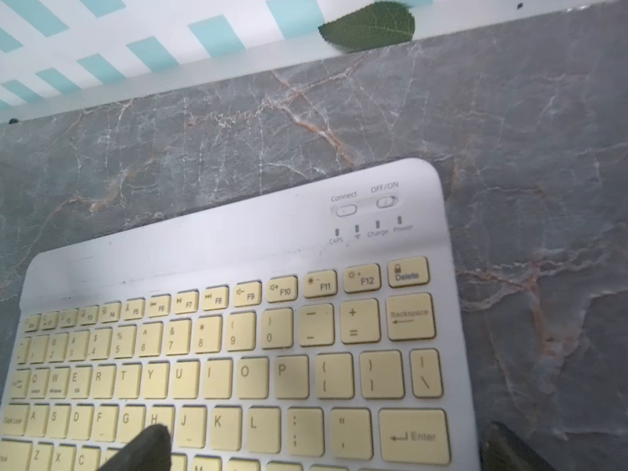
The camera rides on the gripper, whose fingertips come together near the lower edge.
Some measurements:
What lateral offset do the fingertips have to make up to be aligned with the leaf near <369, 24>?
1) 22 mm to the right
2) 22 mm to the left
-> 1) 22 mm to the right
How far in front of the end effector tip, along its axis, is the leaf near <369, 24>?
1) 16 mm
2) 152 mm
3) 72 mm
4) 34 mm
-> 2) 152 mm
